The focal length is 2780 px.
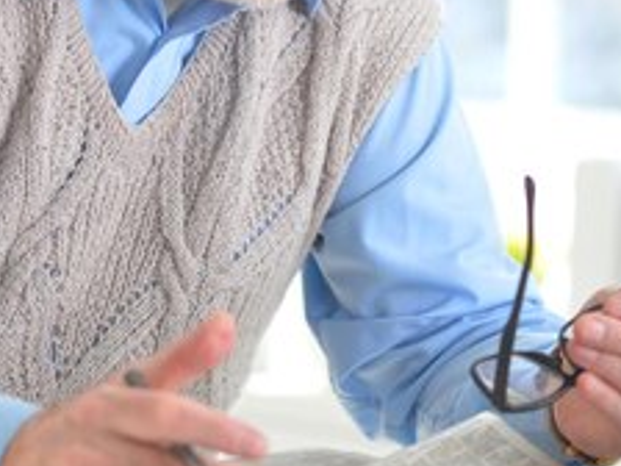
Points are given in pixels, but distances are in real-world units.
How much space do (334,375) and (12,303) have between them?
317mm

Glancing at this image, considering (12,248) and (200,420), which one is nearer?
(200,420)

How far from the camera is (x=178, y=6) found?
2114 mm

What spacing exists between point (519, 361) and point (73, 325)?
12.8 inches

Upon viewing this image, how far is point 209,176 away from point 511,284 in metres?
0.30

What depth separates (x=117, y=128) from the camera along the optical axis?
2.02 meters

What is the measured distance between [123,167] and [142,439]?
619 mm

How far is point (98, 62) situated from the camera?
6.63 feet

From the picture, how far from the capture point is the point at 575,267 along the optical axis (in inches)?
131

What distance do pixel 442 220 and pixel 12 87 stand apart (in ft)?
1.24

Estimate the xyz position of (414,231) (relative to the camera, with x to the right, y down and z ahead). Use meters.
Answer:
(0.08, 0.00, 2.17)

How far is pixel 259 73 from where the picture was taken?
208 centimetres

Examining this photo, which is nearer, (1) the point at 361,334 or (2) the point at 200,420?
(2) the point at 200,420

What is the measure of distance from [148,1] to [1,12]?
0.13 m

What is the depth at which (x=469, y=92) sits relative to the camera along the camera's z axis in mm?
4218

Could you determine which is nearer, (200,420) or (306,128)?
(200,420)

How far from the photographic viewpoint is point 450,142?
2.21 metres

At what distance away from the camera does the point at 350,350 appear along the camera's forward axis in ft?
7.14

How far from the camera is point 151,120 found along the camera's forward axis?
2.04 m

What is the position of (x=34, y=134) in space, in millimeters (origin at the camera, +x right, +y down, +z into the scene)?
(-195, -70, 1986)

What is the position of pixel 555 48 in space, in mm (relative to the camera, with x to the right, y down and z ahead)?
(363, -273, 4094)
